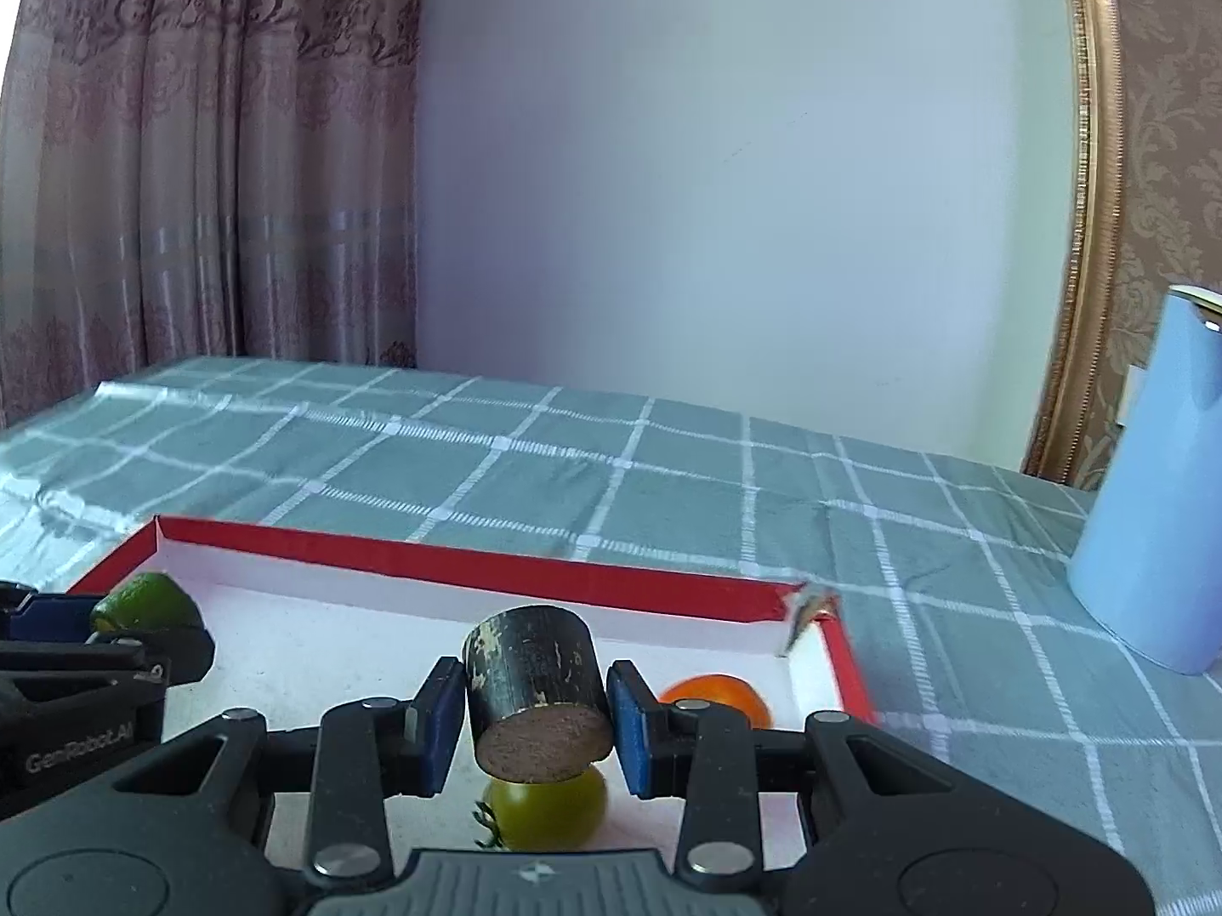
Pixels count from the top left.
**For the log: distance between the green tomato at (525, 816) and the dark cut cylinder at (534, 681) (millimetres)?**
69

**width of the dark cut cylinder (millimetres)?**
27

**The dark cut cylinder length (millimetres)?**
38

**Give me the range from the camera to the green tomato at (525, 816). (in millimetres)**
166

